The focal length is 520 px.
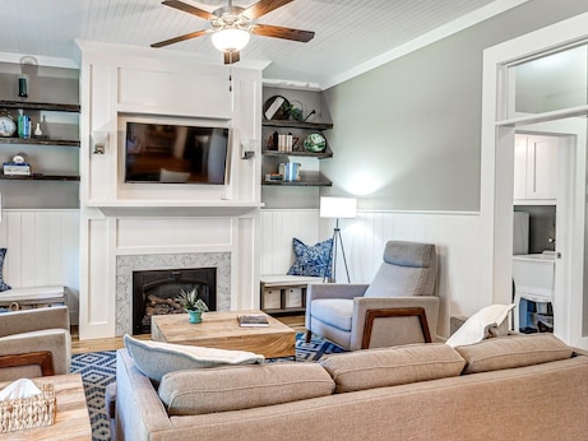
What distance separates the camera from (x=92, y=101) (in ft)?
15.8

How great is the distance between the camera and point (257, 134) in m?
5.49

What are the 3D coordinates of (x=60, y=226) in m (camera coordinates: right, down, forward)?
(-2.39, 0.06, 5.25)

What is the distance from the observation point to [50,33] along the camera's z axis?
179 inches

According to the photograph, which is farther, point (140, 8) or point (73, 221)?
point (73, 221)

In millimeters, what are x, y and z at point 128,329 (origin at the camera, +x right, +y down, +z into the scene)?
(-1626, 1070, 5000)

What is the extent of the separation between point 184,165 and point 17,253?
1.86m

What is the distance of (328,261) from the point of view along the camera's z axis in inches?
239

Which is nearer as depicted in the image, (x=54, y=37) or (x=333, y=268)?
(x=54, y=37)

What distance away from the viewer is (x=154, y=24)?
4346 mm

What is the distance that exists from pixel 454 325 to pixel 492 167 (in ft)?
4.01

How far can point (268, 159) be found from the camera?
6230mm

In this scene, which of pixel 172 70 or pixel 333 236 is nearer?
pixel 172 70

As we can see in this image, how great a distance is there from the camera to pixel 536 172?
209 inches

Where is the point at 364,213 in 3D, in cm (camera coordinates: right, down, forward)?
(75, -7, 557)

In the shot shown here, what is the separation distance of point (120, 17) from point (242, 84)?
1.54 metres

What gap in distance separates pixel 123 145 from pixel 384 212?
8.67 feet

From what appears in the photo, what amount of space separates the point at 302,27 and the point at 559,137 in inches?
96.0

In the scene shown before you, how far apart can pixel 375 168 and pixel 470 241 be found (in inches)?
59.6

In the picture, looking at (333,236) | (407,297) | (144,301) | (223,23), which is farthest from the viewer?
(333,236)

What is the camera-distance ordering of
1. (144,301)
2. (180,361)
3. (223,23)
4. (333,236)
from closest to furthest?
1. (180,361)
2. (223,23)
3. (144,301)
4. (333,236)

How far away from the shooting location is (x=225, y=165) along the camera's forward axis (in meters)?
5.36

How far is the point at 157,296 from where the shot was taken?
5.18 meters
